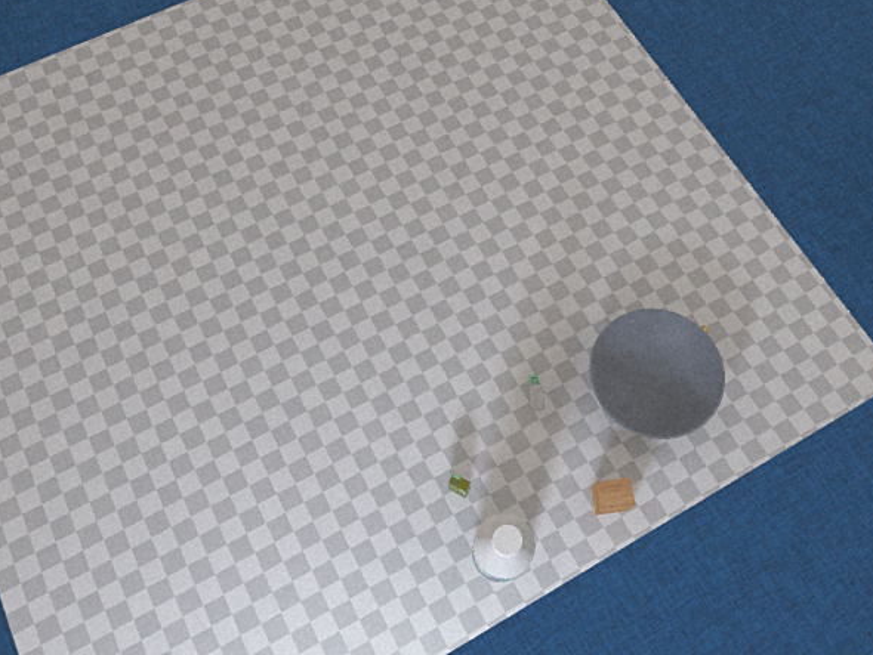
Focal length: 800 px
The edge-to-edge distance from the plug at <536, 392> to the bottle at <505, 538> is 6.0in.
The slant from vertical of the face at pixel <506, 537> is 90 degrees.
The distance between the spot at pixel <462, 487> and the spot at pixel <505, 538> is 6.3in.
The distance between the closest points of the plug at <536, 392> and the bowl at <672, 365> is 2.7in.
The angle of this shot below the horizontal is 70 degrees.
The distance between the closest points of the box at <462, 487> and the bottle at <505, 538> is 1.8in.
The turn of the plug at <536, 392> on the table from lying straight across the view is 84 degrees.
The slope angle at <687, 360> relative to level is 40 degrees.
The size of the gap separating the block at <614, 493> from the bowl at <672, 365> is 2.1in.
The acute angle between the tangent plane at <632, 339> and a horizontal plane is 41 degrees.
